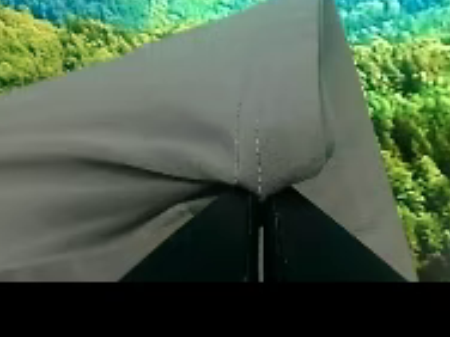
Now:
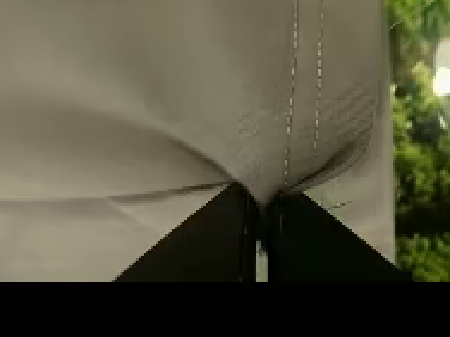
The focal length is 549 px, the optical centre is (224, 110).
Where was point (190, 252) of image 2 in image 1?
on the gripper
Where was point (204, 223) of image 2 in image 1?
on the gripper
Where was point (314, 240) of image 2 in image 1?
on the gripper
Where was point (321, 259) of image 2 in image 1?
on the gripper
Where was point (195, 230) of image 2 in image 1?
on the gripper
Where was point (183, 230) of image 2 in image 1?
on the gripper
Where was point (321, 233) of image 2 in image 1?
on the gripper
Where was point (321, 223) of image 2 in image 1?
on the gripper
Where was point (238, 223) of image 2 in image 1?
on the gripper
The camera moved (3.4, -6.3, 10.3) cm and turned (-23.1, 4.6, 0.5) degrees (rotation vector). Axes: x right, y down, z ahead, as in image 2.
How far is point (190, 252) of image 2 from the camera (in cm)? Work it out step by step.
Match in image 1: it moves with the camera, so can't triangulate
Depth ≈ 11.1 cm
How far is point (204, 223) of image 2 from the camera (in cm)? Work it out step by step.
Match in image 1: it moves with the camera, so can't triangulate
Depth ≈ 12.7 cm
